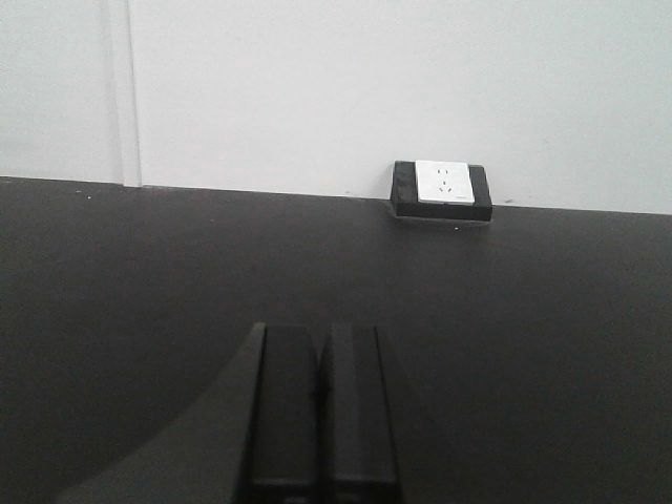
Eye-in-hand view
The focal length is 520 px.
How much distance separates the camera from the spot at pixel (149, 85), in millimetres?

Approx. 794 millimetres.

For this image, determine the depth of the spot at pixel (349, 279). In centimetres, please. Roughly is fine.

Approx. 56 centimetres.

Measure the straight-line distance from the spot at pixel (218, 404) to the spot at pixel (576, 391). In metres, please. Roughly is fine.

Approx. 0.39 metres.

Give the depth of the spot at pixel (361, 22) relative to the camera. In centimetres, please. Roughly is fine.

Approx. 77 centimetres.

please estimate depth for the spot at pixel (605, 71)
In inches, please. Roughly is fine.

Approx. 31 inches.

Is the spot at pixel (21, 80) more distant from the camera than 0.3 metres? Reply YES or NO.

YES.

